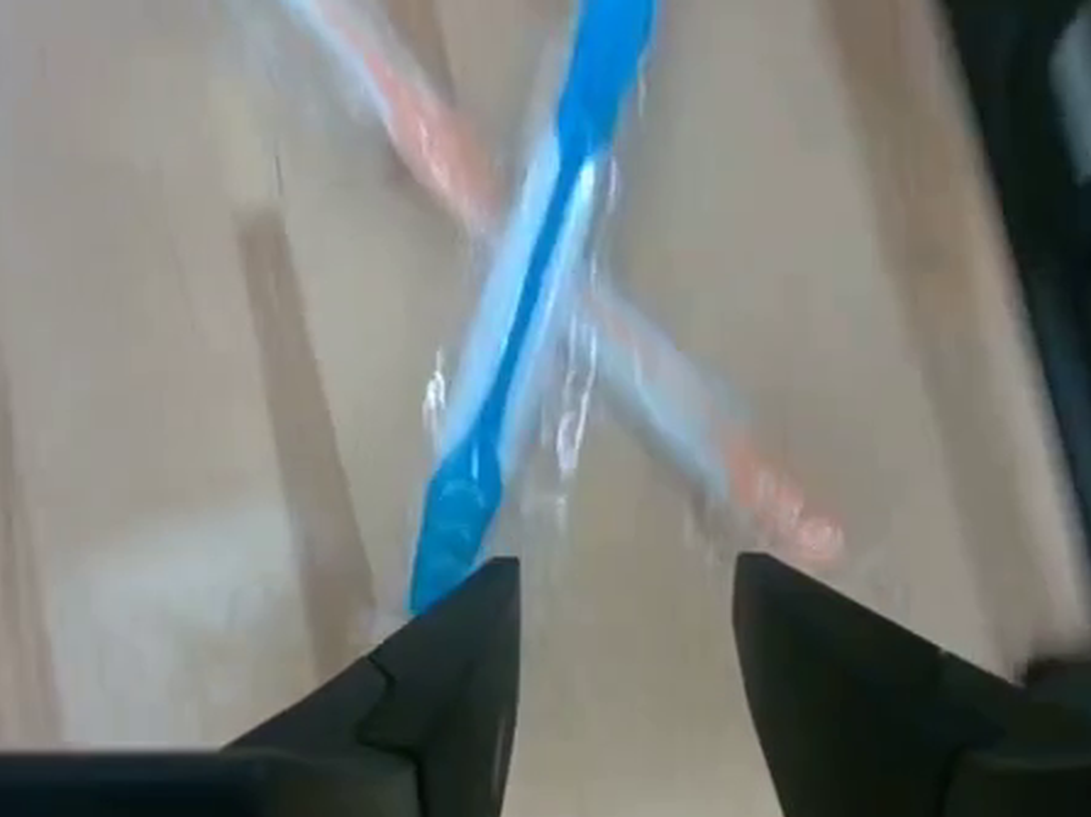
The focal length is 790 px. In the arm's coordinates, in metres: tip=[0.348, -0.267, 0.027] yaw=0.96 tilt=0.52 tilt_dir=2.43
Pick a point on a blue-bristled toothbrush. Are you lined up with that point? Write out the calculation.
Blue-bristled toothbrush: pixel (506, 352)
Spot straight below the gripper: (609, 582)
Gap right in the picture ≈ -0.018 m
Gap up in the picture ≈ 0.035 m
Picture right, in the arm's axes = (cos(yaw), sin(yaw)) = (cos(0.96), sin(0.96)) = (0.574, 0.819)
Picture up, in the arm's axes = (-sin(yaw), cos(yaw)) = (-0.819, 0.574)
Move = gap right * picture right + gap up * picture up = -0.018 * (0.574, 0.819) + 0.035 * (-0.819, 0.574) = (-0.039, 0.005) m
New position = tip + move = (0.348, -0.267) + (-0.039, 0.005) = (0.309, -0.262) m
Length of the move = sqrt((-0.039)^2 + 0.005^2) = 0.039 m
Lined up (within 0.02 m)? 0.039 >= 0.02, so no
